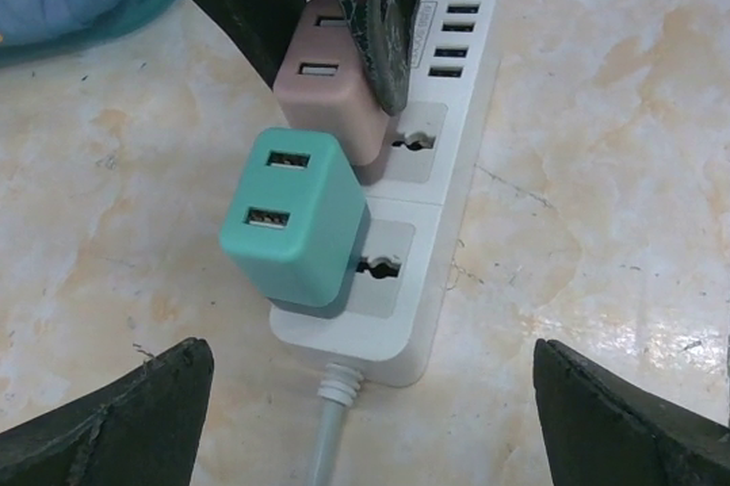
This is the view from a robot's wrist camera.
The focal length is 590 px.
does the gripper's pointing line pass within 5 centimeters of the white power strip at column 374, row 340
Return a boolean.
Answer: true
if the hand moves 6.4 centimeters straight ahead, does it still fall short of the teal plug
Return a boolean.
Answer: false
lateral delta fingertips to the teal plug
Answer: I'd say 2.0 centimeters left.
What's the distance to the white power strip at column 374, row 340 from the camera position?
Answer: Around 18.2 centimeters.
